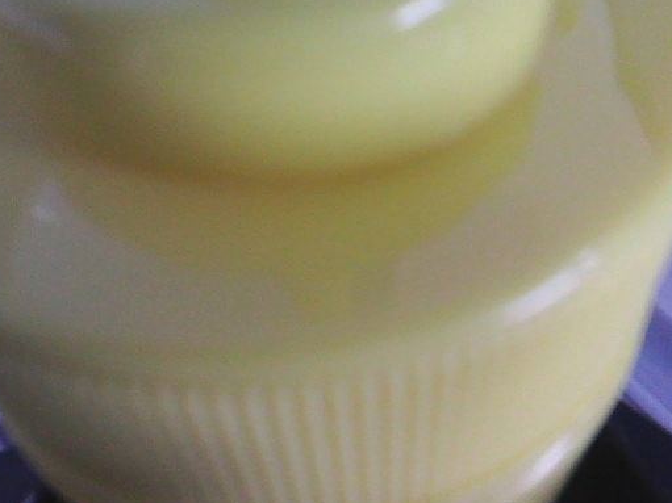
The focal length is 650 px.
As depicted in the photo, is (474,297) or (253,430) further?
(474,297)

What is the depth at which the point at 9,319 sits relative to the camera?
0.12 meters

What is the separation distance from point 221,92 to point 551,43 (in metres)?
0.12

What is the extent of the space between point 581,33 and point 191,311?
0.721 ft

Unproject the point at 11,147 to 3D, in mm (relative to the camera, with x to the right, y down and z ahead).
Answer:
(-89, -29, 179)

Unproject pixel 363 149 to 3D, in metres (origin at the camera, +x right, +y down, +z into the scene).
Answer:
(0.006, -0.020, 0.128)

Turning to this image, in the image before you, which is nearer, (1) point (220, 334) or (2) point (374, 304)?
(1) point (220, 334)

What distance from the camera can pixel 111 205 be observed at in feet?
0.53

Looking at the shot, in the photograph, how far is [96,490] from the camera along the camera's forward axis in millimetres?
86

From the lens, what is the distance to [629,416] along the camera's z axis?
0.288ft

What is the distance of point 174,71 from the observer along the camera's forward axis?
0.19 meters

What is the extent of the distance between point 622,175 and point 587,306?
0.08 m

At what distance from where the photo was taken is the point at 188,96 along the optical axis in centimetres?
18.5

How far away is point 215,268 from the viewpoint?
0.09m

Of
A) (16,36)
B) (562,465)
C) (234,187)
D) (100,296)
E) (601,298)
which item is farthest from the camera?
(601,298)

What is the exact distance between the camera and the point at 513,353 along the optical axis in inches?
5.51

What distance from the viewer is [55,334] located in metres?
0.12

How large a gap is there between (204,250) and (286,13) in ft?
0.43

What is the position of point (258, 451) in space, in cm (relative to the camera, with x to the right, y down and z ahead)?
(-0.9, 2.3, 7.6)

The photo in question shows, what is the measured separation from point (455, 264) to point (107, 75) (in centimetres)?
13.8

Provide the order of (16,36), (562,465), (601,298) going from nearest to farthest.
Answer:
(562,465)
(16,36)
(601,298)

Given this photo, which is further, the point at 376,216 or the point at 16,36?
the point at 16,36

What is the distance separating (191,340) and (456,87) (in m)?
0.16
